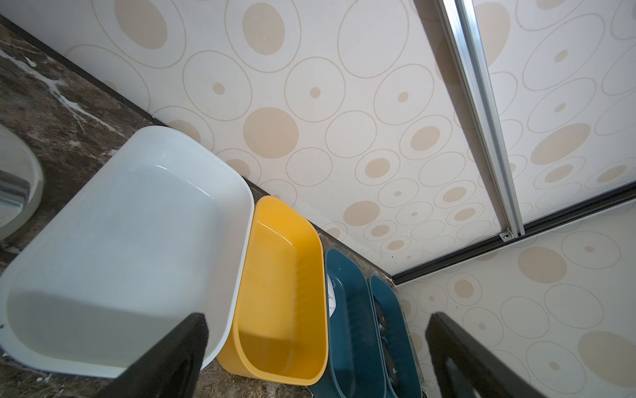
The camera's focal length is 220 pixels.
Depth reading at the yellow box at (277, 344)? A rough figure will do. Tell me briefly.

The yellow box sits about 333 millimeters away.

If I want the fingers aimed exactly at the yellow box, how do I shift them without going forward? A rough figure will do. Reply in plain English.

57 millimeters to the left and 245 millimeters down, then it's aligned.

